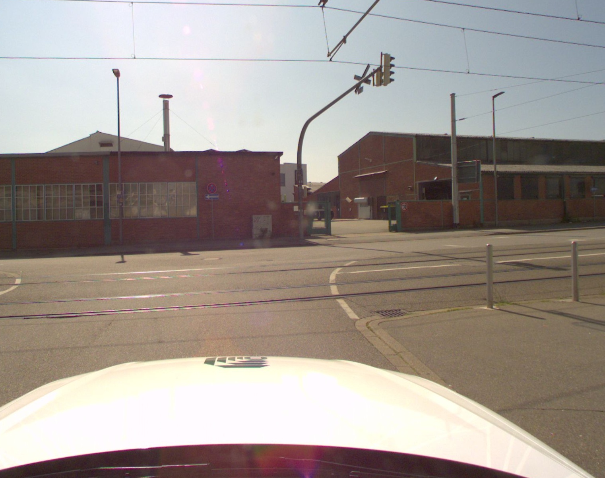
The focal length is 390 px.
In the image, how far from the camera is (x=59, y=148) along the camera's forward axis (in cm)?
3358

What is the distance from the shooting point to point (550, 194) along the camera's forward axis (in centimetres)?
3287

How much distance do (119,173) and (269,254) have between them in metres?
10.9

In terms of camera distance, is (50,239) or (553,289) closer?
(553,289)

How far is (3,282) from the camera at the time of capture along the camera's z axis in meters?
8.57

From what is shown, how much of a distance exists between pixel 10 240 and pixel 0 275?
39.7ft

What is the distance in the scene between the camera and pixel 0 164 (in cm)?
1821

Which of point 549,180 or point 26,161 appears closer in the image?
point 26,161

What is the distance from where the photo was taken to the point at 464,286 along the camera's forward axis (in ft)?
26.3

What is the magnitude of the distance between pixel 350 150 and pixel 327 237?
23.0 metres

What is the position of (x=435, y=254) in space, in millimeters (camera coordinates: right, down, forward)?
(3997, 453, 13271)

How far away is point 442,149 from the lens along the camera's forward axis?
36327 millimetres

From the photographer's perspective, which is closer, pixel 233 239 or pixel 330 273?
pixel 330 273

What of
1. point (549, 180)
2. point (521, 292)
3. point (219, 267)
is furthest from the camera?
point (549, 180)

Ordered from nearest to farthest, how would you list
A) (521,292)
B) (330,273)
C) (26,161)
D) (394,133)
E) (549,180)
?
(521,292)
(330,273)
(26,161)
(549,180)
(394,133)

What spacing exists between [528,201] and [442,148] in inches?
314

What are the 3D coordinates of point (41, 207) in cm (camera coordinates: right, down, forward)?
(-1741, -197, 2288)

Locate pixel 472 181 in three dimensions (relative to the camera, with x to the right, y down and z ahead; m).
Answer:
(10.78, -3.80, 27.69)

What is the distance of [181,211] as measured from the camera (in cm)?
2114

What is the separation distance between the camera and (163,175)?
2063 centimetres

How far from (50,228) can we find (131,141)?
1783cm

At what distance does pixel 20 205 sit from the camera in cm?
1885

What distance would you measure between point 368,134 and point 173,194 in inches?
1007
